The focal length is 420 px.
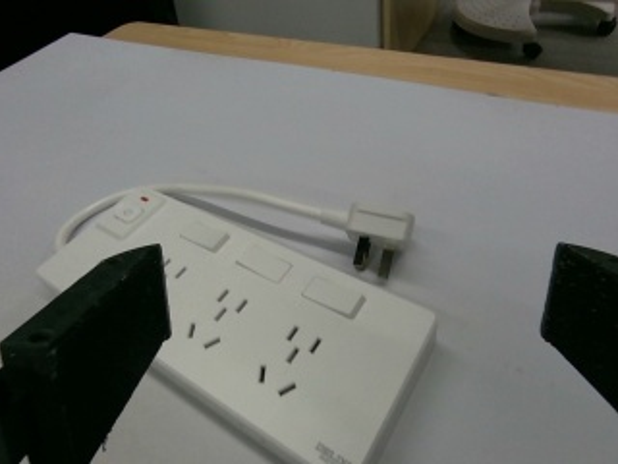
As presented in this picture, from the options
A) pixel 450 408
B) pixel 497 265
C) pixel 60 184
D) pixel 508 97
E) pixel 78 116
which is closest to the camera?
pixel 450 408

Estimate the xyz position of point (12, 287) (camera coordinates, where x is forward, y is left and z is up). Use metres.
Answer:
(0.271, 0.190, -0.035)

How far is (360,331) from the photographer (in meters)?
0.193

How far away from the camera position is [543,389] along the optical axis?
0.189 m

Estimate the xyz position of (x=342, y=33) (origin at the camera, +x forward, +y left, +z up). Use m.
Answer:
(1.452, -0.118, 0.688)

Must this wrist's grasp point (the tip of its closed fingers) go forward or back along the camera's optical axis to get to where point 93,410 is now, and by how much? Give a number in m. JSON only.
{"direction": "back", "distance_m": 0.046}

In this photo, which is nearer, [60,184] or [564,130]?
[564,130]

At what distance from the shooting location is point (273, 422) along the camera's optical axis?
0.171 m

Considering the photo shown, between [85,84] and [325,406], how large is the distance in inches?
17.59

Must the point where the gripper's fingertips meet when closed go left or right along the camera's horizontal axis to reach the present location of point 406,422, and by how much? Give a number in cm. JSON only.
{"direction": "right", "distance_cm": 3.3}

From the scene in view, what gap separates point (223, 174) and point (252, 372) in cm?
17.7

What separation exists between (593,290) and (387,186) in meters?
0.217

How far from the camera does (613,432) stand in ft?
0.571

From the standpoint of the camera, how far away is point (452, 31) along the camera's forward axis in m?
1.775

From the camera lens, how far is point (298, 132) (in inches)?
13.77

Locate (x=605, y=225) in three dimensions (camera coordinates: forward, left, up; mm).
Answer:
(247, -178, 4)

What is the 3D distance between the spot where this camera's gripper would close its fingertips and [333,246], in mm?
150

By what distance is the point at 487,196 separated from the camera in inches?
10.85

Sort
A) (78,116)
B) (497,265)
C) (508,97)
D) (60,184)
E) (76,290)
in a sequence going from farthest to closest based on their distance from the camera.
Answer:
(78,116), (508,97), (60,184), (497,265), (76,290)

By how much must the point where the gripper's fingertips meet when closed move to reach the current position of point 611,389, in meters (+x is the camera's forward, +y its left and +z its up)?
(-0.035, -0.046, -0.023)

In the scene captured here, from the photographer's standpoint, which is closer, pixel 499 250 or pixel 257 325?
pixel 257 325

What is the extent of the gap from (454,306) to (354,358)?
0.072m

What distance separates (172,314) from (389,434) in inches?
4.61

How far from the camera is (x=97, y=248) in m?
0.251

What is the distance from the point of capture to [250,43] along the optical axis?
0.531 metres

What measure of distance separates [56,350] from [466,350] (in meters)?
0.190
